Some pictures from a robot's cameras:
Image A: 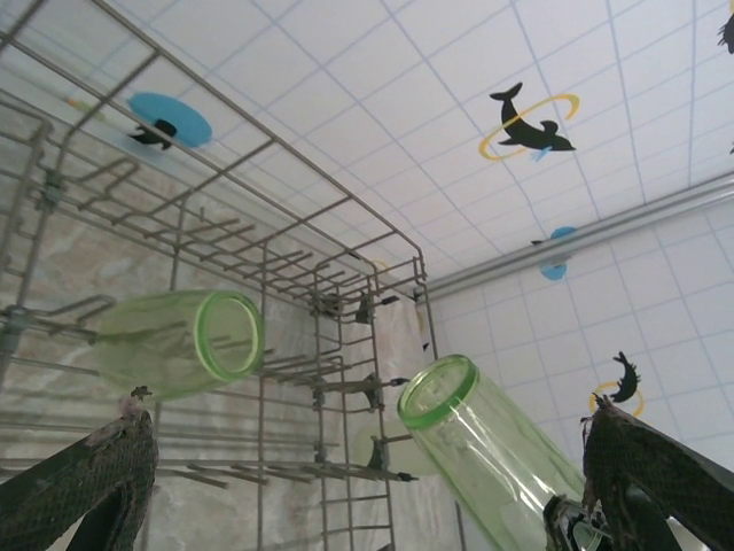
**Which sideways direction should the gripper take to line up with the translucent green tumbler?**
Right.

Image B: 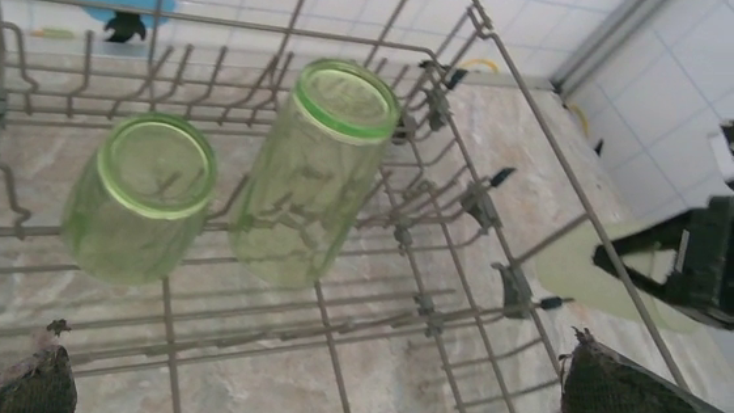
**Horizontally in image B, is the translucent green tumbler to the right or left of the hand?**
Left.

